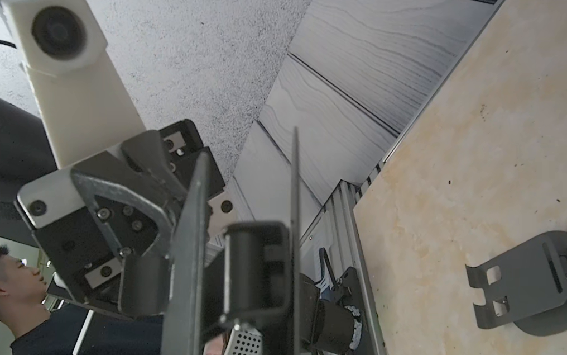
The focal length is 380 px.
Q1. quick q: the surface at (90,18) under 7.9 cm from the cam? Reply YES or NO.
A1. NO

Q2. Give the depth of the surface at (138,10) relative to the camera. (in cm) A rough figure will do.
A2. 57 cm

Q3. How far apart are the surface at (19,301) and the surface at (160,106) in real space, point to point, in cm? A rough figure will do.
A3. 68 cm

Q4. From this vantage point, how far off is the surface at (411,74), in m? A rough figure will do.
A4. 0.61 m

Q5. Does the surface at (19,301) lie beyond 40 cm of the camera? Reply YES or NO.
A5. YES

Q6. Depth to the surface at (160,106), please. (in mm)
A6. 649 mm

